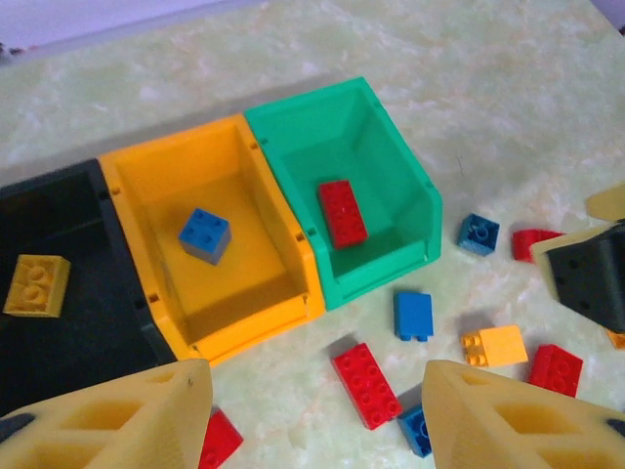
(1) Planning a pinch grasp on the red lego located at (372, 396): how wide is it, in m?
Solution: Approx. 0.032 m
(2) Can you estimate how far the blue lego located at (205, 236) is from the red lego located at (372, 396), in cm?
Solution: Approx. 19.2 cm
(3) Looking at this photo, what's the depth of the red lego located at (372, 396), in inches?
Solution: Approx. 12.5 in
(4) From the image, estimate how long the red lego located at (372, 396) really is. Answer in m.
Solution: Approx. 0.062 m
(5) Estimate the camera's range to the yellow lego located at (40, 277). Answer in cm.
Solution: Approx. 31.7 cm
